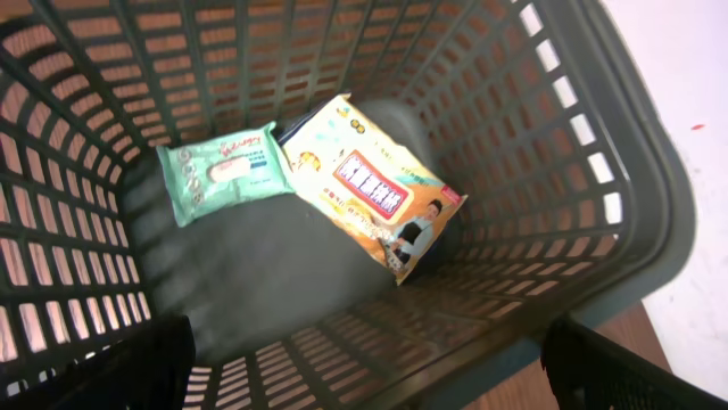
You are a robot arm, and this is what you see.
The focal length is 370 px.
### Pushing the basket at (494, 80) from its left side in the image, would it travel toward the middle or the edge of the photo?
the edge

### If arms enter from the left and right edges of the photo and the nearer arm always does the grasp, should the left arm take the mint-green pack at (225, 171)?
yes

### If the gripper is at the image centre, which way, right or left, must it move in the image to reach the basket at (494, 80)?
right

